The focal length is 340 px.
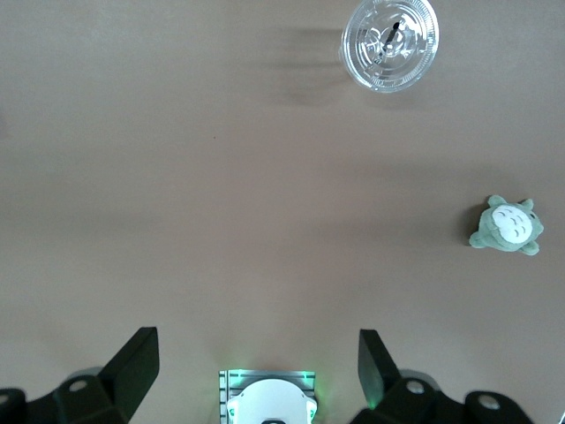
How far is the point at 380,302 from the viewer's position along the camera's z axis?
638 mm

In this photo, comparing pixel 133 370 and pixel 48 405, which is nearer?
pixel 48 405

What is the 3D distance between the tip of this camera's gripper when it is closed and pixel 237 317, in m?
0.50

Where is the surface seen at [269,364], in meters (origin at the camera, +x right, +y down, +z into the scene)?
(-0.030, 0.304, 0.685)

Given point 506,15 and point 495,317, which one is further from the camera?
point 495,317

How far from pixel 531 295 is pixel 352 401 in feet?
1.37

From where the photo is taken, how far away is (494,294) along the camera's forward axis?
638mm

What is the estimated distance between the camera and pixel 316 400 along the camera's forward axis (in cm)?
72.6

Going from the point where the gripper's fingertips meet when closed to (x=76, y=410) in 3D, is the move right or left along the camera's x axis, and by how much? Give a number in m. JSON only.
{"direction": "left", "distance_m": 0.048}

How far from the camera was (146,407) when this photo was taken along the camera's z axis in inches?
28.37

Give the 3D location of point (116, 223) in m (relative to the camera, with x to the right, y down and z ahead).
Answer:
(-0.281, 0.018, 0.566)

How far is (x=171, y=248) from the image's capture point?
23.04 inches

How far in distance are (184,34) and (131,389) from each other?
47.1cm

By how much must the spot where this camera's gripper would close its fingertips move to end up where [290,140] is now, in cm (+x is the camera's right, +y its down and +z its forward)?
(2.0, -17.2, 36.0)

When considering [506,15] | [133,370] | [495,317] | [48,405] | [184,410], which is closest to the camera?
[48,405]

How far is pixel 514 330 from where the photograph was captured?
0.67 m

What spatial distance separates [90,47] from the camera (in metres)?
0.47

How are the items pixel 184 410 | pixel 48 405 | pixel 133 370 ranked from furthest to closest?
pixel 184 410 → pixel 133 370 → pixel 48 405

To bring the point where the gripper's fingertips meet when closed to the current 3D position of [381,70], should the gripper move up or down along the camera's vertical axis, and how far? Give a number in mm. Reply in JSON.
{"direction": "up", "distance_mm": 212}

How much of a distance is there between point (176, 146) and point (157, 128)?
0.120 ft

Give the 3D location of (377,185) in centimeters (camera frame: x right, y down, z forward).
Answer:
(15.0, -4.6, 55.4)

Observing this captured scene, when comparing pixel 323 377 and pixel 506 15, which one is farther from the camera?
pixel 323 377

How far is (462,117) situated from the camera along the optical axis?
1.701 feet

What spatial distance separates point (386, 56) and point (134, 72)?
1.137ft

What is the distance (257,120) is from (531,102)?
1.368ft

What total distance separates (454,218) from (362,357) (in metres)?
0.51

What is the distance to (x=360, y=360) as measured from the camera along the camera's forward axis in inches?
5.55
